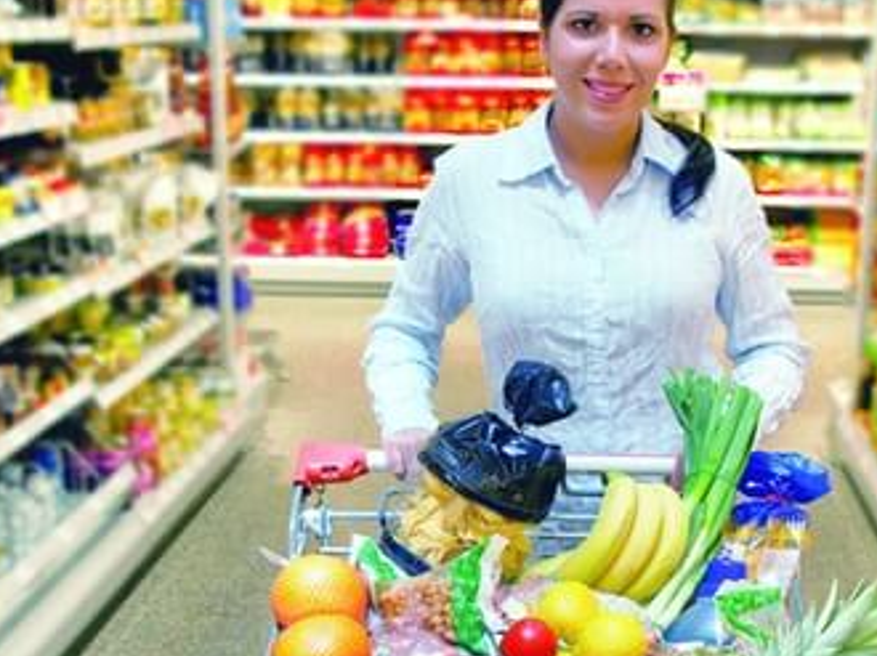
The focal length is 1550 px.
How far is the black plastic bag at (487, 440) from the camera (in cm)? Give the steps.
Endpoints: (547, 364), (473, 503)
Actual size ≈ 17.3 cm
Size in the image = sqrt((547 - 473)^2 + (503 - 364)^2) = 157 px
Distance = focal length * actual size / size in the image = 1550 * 17.3 / 157 = 170.8 cm
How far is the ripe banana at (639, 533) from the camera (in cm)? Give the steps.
Endpoints: (659, 484), (616, 594)
Actual size ≈ 13.7 cm
Size in the image = sqrt((659 - 616)^2 + (594 - 484)^2) = 118 px
Distance = focal length * actual size / size in the image = 1550 * 13.7 / 118 = 180.0 cm
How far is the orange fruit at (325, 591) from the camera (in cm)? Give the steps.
Endpoints: (269, 593), (369, 593)
Actual size ≈ 10.8 cm
Size in the image = 369 - 269 = 100 px
Distance = focal length * actual size / size in the image = 1550 * 10.8 / 100 = 167.4 cm
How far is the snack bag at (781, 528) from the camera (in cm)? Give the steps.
Endpoints: (799, 452), (749, 579)
Actual size ≈ 17.0 cm
Size in the image = sqrt((799 - 749)^2 + (579 - 452)^2) = 136 px
Distance = focal length * actual size / size in the image = 1550 * 17.0 / 136 = 193.8 cm
